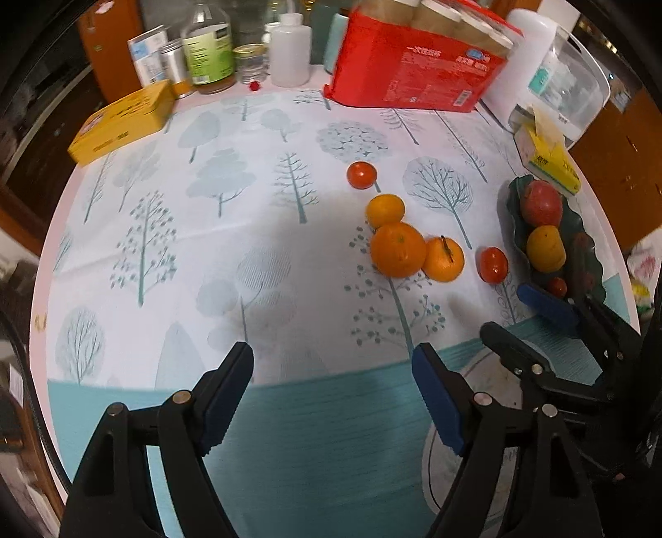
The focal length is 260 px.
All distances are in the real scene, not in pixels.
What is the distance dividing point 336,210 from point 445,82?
28.0 centimetres

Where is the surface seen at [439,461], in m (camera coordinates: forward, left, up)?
(0.162, -0.094, -0.154)

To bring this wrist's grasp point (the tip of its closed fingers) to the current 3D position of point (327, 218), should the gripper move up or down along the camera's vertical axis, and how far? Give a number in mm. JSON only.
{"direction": "up", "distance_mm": 91}

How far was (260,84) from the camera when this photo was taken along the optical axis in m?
0.312

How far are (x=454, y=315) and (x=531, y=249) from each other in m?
0.130

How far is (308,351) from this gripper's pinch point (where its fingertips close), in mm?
62

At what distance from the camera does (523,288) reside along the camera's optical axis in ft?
0.512

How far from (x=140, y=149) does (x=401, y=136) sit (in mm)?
360

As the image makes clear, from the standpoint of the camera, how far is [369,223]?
22.2 cm

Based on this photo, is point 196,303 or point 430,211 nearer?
point 196,303

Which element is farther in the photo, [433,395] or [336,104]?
[336,104]

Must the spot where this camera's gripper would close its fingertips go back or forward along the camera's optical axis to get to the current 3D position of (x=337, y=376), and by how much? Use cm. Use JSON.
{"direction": "forward", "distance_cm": 5.2}

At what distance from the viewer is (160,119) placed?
250 millimetres

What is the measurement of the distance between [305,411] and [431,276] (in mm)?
148

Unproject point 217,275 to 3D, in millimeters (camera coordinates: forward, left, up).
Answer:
(200, 94, 5)

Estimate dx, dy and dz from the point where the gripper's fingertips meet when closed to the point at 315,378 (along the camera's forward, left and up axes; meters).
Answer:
(0.050, 0.011, -0.038)

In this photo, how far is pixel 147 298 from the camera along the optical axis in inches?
7.30

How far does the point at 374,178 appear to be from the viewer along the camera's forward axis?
0.764 ft

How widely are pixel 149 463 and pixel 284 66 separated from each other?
50.6 cm

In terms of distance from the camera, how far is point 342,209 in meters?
0.233

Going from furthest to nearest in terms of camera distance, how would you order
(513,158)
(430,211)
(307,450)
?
(513,158) > (430,211) > (307,450)

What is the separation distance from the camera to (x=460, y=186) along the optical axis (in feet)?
0.870

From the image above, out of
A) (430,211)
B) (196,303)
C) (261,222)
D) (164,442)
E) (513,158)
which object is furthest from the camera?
(513,158)

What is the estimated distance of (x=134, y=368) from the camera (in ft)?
0.536

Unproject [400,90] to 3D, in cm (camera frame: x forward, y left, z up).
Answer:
(27.1, -9.9, 26.4)

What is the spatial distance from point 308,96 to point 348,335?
1.099 ft

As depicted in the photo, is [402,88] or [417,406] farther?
[402,88]
